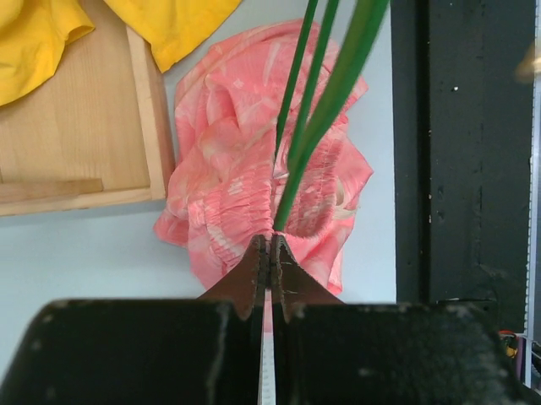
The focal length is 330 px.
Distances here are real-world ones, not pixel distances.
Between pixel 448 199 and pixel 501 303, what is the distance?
0.149 meters

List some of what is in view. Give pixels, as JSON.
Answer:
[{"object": "shorts", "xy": [229, 170]}]

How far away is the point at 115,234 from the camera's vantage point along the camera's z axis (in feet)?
1.367

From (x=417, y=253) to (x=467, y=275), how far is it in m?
0.065

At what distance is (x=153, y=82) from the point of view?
1.171 feet

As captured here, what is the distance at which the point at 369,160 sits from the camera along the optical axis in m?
0.399

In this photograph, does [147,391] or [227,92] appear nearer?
[147,391]

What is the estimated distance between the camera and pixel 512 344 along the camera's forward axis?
1.356 ft

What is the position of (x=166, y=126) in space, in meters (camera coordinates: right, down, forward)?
(-0.124, -0.091, 0.381)

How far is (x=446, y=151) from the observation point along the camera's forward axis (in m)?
0.393

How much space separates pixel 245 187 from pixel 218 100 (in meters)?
0.193

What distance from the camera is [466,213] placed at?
1.311 ft

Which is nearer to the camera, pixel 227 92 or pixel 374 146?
pixel 227 92

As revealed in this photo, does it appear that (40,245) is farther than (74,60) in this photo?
Yes

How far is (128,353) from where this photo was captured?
0.032 m

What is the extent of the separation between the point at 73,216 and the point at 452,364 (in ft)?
1.542

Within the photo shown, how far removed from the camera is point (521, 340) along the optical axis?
0.414 meters

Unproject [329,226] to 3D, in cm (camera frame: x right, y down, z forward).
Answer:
(4.8, 1.8, 28.3)
